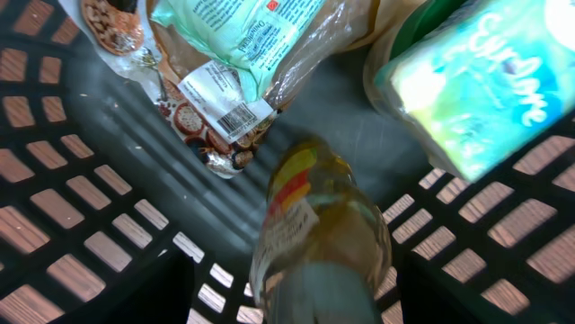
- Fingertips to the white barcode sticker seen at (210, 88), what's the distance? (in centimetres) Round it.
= 12
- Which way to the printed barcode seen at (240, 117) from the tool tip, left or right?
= left
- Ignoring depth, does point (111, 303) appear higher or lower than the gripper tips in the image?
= lower
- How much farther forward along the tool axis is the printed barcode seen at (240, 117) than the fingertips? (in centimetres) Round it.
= 11
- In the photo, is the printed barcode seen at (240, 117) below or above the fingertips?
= above
